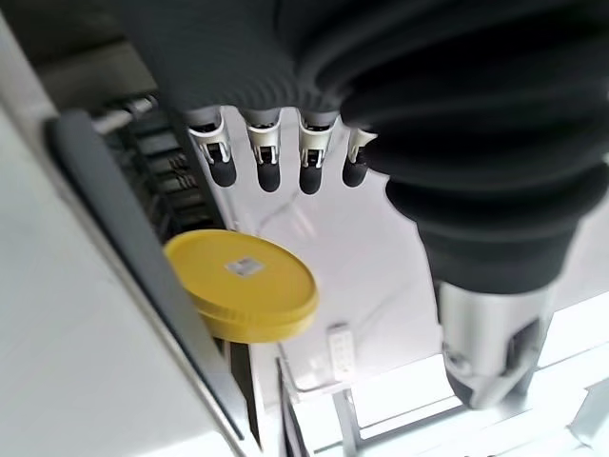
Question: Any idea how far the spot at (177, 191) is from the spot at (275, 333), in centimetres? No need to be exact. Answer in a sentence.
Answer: From the spot at (177, 191) to the spot at (275, 333) it is 25 centimetres.

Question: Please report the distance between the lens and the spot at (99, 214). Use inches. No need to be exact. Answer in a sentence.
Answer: Looking through the camera, the spot at (99, 214) is about 4 inches away.

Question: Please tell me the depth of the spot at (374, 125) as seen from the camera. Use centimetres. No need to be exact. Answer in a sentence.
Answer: The spot at (374, 125) is at a depth of 6 centimetres.

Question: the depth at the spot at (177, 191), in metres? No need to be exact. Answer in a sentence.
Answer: The camera sees the spot at (177, 191) at a depth of 0.40 metres.

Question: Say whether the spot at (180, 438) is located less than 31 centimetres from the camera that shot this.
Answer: Yep

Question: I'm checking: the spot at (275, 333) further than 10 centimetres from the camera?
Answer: Yep

